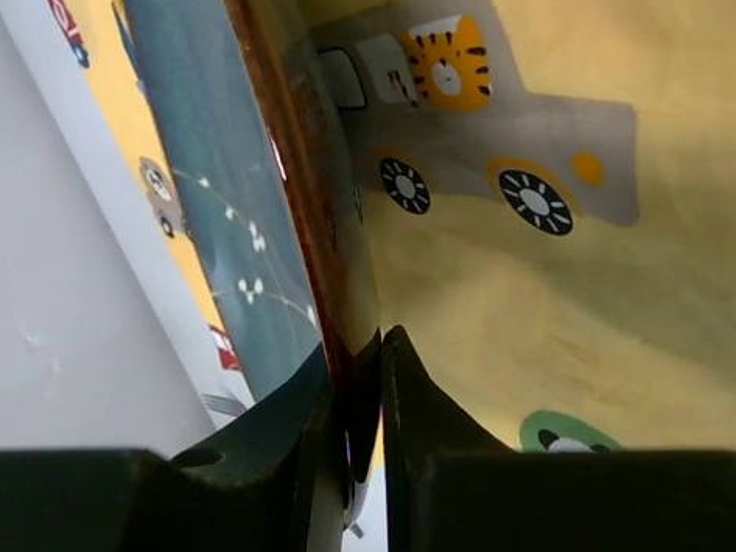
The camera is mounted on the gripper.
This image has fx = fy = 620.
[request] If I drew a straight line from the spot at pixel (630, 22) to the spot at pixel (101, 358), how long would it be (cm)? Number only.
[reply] 68.8
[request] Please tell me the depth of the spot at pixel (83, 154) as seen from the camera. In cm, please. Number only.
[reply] 58.9
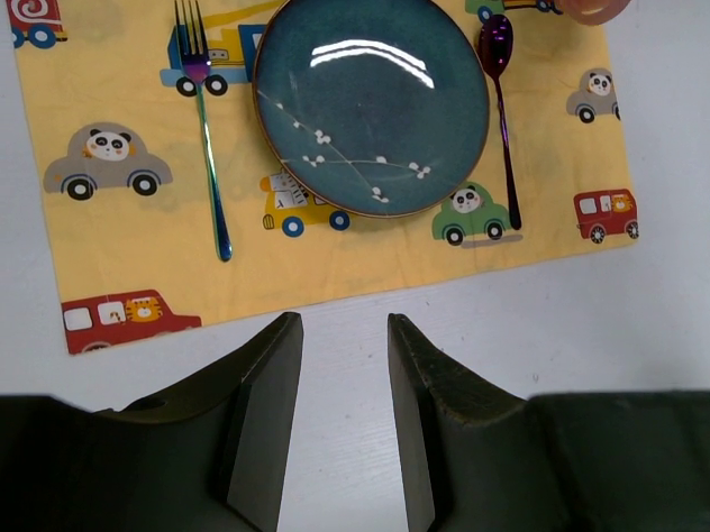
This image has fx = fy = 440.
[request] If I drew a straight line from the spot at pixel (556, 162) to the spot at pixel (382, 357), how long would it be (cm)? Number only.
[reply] 27.3
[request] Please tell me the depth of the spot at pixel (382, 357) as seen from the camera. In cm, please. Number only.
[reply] 39.7
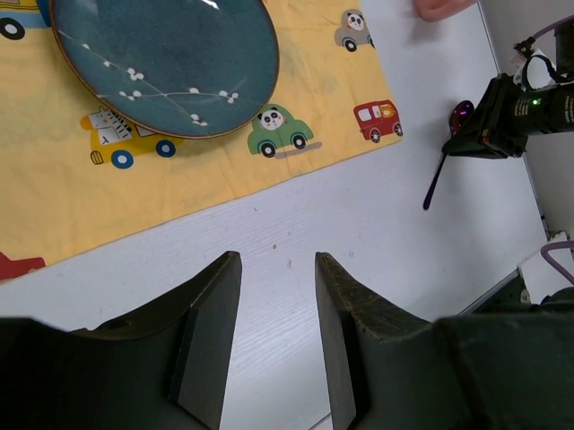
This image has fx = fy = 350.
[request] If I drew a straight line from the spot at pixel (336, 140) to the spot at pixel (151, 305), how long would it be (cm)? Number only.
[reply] 39.7
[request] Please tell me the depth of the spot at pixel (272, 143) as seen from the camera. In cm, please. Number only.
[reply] 40.5
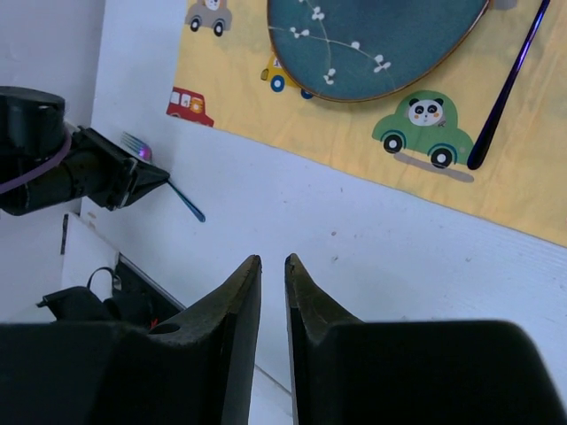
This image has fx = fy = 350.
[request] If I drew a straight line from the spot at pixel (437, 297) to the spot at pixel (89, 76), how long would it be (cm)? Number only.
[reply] 67.5
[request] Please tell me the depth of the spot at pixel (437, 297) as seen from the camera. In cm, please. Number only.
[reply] 31.4
